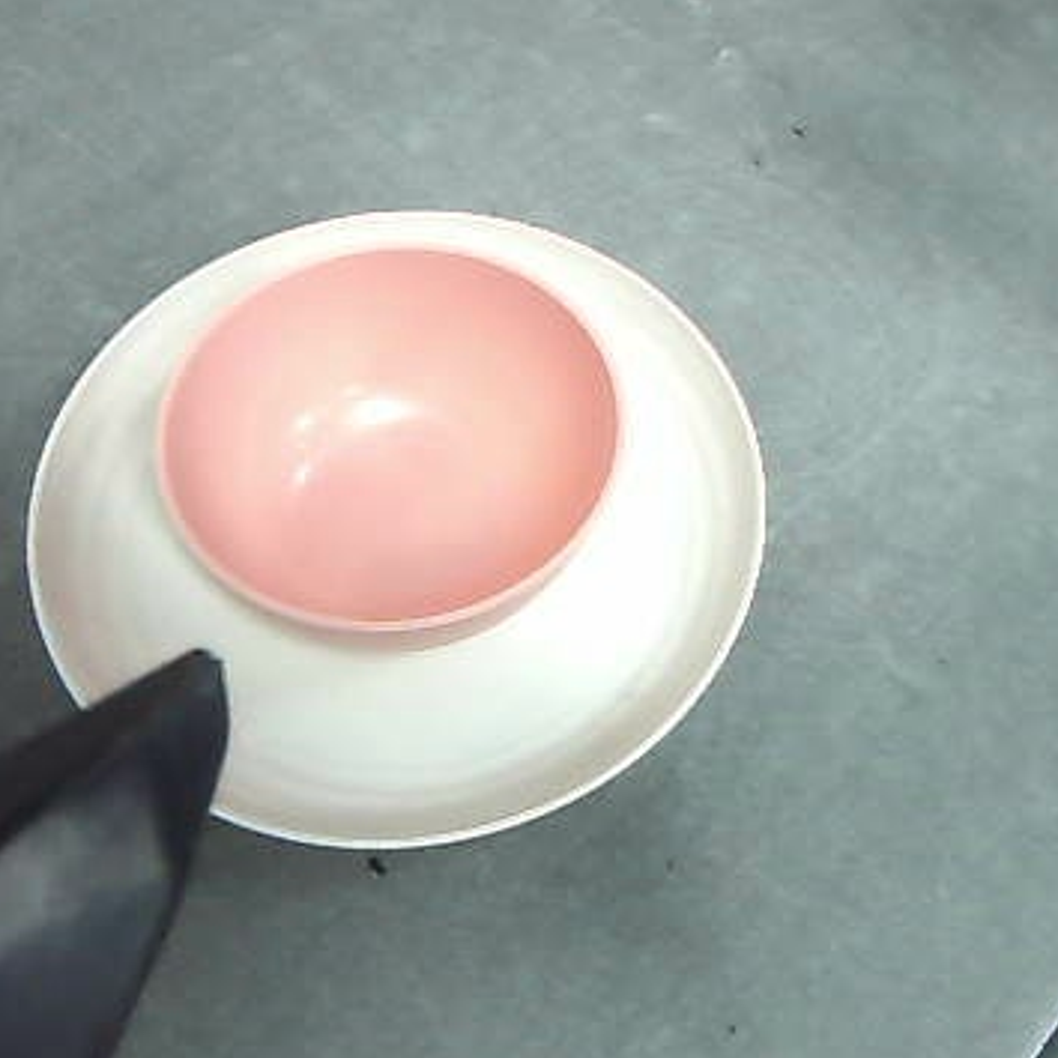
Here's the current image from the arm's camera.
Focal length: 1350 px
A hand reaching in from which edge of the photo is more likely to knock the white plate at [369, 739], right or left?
Left.
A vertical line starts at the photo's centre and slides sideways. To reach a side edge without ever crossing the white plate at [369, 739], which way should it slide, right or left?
Right.
